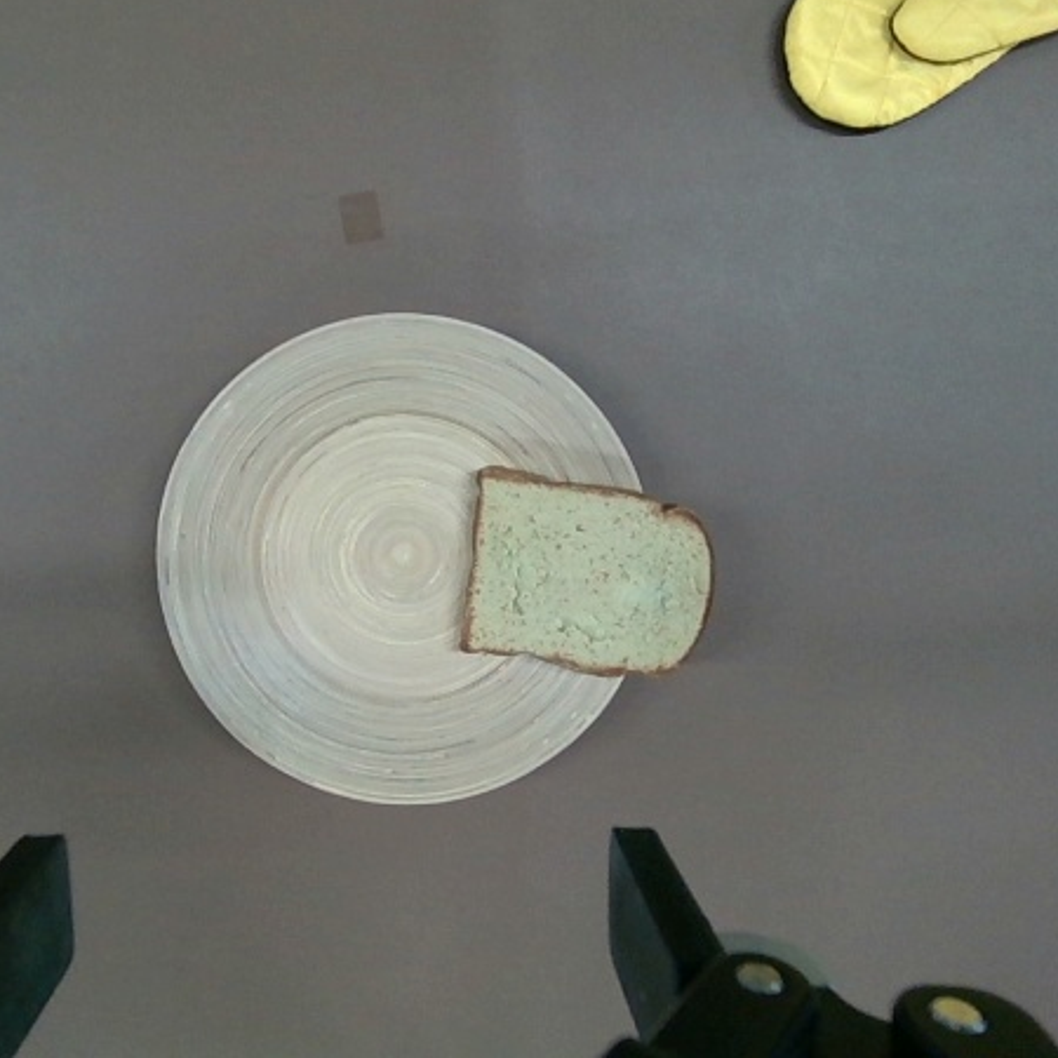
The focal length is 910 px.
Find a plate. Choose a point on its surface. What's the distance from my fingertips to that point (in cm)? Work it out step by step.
Where the fingertips would meet: pixel (345, 848), depth ≈ 16.4 cm
Plate: pixel (327, 567), depth ≈ 58.4 cm
Ahead = object depth − fingertip depth = 58.4 − 16.4 = 42.0 cm
Right of the fingertips ≈ -3.7 cm
Down from the fingertips ≈ -2.1 cm
Total distance = √(ahead² + right² + down²) = √(42.0² + (-3.7)² + (-2.1)²) = 42.2 cm
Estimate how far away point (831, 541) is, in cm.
57.6
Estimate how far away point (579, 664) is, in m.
0.545
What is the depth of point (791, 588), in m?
0.582
